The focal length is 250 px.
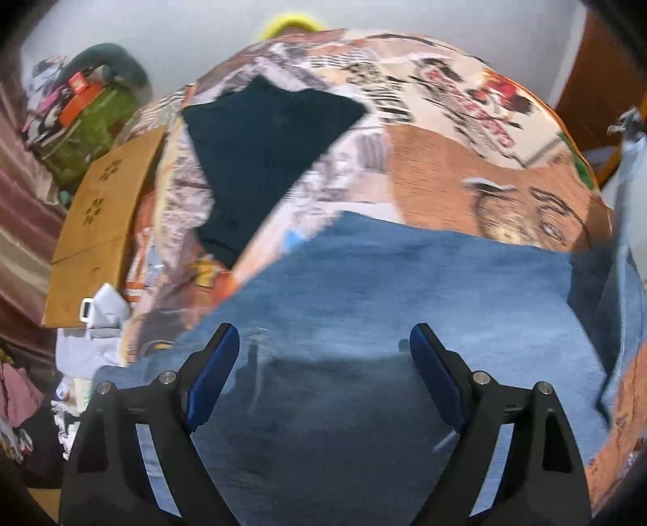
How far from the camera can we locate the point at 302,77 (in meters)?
0.43

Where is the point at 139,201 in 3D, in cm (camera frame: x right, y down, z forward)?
(-37.8, -12.0, 39.3)

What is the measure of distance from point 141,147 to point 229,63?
30.5 centimetres

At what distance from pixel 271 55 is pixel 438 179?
498 mm

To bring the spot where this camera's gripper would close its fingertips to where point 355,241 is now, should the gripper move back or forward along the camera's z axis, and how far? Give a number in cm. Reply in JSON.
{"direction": "forward", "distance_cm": 4.2}

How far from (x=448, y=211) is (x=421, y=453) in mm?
210

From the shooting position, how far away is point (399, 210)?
220 millimetres

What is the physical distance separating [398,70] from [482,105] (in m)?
0.19

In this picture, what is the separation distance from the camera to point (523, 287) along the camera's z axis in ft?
0.52

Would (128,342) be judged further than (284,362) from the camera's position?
Yes

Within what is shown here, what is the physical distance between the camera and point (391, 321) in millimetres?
148

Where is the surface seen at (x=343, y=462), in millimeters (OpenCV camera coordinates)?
(10, 107, 99)

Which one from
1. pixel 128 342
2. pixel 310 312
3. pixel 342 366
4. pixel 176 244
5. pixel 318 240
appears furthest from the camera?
pixel 176 244

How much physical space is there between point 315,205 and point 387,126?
0.13 meters

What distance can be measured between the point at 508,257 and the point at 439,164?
13.5 centimetres

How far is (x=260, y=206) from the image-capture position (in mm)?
274

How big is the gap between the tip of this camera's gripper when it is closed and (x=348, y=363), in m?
0.03

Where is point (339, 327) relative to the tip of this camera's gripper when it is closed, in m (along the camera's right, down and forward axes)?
(0.009, 0.006, 0.019)

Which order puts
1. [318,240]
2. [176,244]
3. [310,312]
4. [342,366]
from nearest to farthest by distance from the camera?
[342,366], [310,312], [318,240], [176,244]

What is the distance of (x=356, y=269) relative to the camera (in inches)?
6.52

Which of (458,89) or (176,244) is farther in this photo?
(458,89)

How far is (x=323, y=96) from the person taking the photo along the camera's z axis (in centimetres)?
26.7

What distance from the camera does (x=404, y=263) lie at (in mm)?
165

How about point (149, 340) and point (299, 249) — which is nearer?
point (299, 249)

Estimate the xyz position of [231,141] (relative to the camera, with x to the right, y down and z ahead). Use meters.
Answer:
(-0.145, -0.186, 0.334)

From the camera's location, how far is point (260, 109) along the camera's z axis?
35.2 centimetres

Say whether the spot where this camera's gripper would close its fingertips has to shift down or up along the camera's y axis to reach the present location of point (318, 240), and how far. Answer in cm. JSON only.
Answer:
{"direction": "up", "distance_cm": 4.9}
